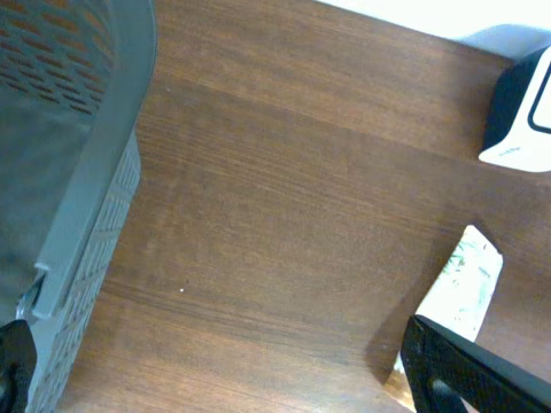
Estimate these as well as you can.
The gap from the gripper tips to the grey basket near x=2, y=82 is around 42.2 centimeters.
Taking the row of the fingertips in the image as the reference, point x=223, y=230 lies above it.
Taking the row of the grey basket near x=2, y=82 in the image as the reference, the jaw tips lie below it.
